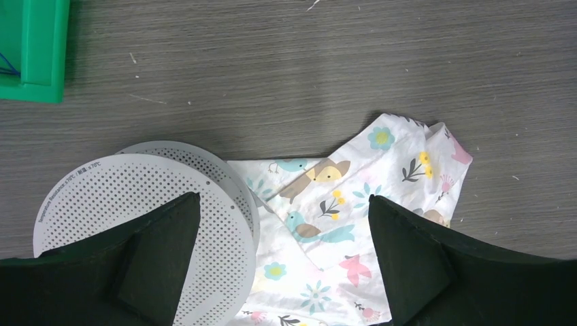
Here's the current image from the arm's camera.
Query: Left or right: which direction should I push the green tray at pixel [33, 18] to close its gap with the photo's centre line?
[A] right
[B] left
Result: A
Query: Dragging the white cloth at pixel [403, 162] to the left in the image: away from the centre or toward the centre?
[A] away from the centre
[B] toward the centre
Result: B
